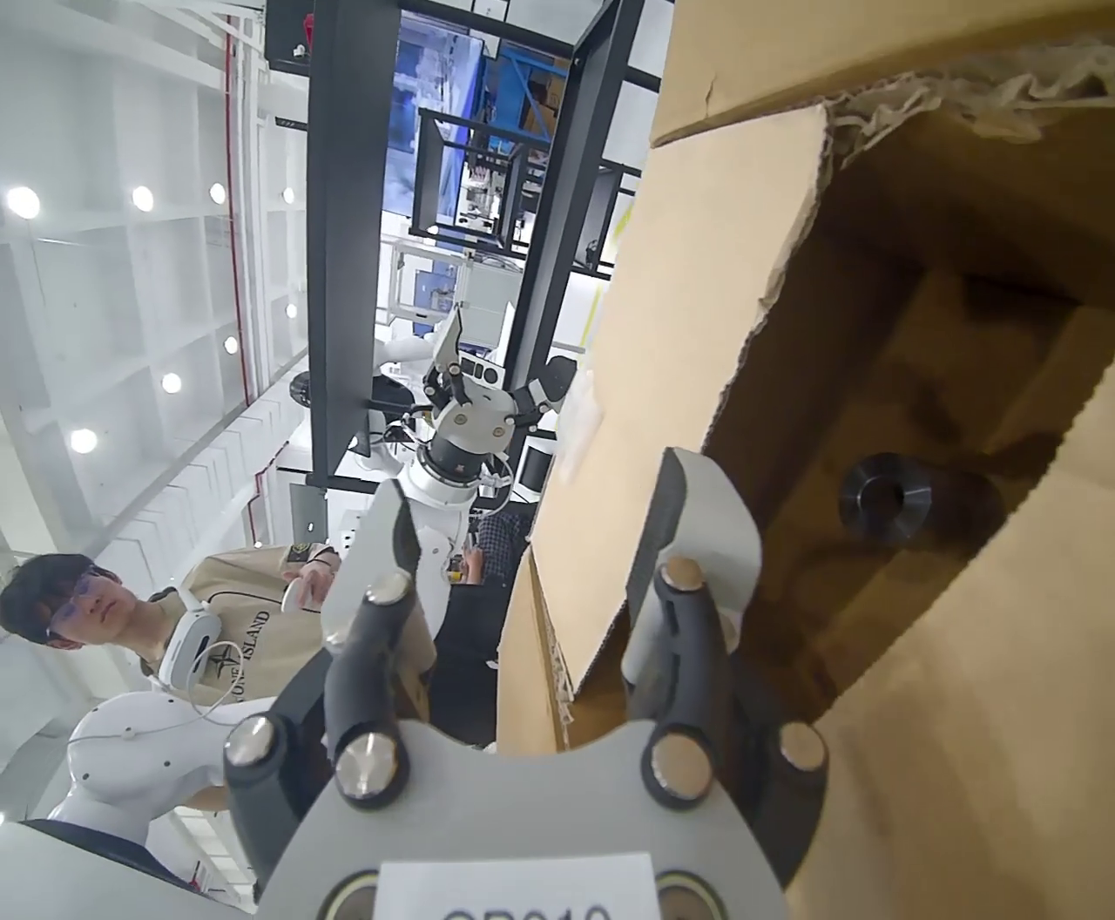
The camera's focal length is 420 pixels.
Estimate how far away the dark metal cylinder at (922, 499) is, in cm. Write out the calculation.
Physical size ≈ 3.3 cm
Opposite edges: (913, 546), (930, 464)
Apparent size = √((930 - 913)² + (546 - 464)²) = 84 px
Distance from the camera = focal length · physical size / apparent size = 420 · 3.3 / 84 = 16.5 cm
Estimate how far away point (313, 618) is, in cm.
93.9
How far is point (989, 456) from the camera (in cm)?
16.7
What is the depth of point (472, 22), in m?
0.612
